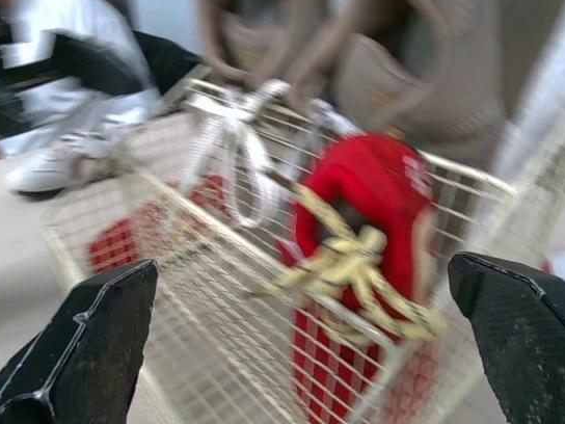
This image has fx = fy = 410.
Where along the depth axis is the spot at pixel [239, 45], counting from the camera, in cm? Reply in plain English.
The spot at pixel [239, 45] is at a depth of 24.6 cm.
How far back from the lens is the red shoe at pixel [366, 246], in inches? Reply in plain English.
The camera is separated from the red shoe at pixel [366, 246] by 5.6 in.
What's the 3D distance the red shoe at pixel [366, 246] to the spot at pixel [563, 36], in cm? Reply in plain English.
In the real scene, the red shoe at pixel [366, 246] and the spot at pixel [563, 36] are separated by 11.0 cm, point to point.
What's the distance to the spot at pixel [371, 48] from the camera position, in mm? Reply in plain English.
Seen from the camera, the spot at pixel [371, 48] lies at a depth of 191 mm.
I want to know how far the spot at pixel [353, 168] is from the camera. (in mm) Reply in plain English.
Measured from the camera, the spot at pixel [353, 168] is 146 mm away.
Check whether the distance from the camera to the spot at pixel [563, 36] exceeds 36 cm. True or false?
False
